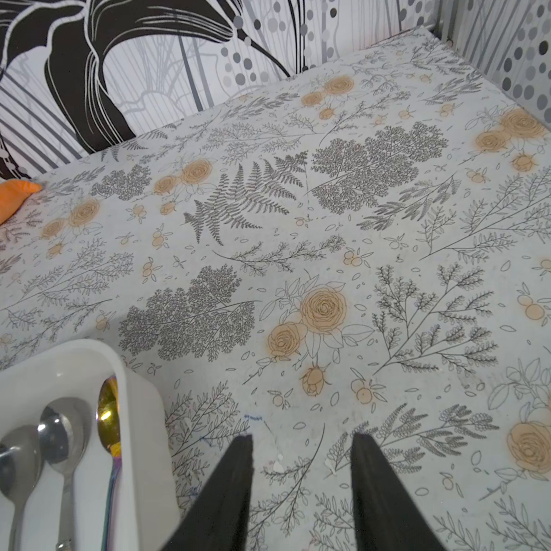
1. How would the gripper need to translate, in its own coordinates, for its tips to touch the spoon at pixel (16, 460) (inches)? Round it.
8 inches left, 5 inches down, 3 inches forward
